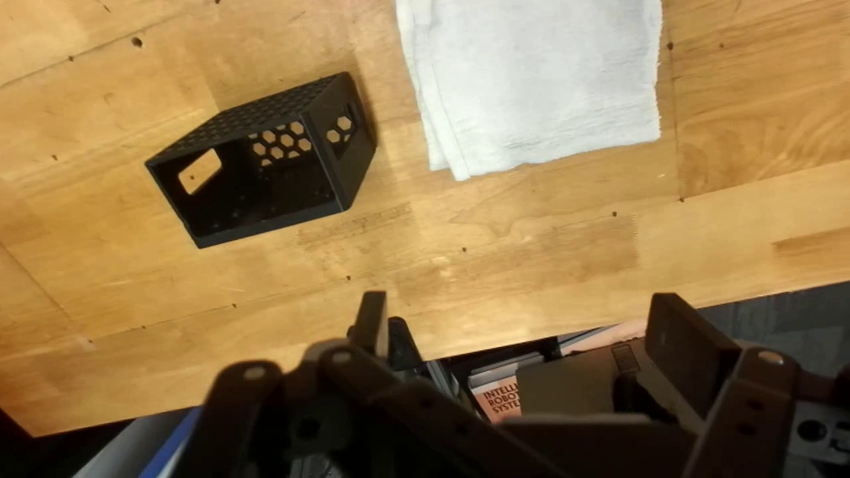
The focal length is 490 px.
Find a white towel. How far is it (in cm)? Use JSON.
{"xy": [532, 68], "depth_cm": 41.0}
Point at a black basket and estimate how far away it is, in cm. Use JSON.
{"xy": [261, 173], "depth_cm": 49.0}
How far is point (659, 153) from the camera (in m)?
0.46
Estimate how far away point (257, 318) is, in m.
0.61
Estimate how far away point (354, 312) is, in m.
0.59
